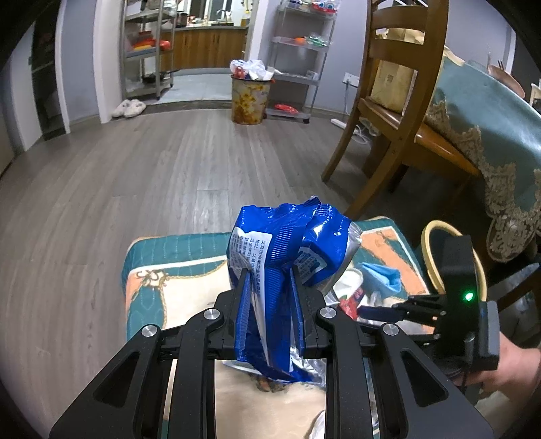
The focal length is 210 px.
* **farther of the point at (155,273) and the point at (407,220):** the point at (407,220)
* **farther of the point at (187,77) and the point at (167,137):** the point at (187,77)
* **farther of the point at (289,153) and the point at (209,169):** the point at (289,153)
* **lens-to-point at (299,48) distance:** 1014 millimetres
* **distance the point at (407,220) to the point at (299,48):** 1248 millimetres
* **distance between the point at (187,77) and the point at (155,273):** 2972 millimetres
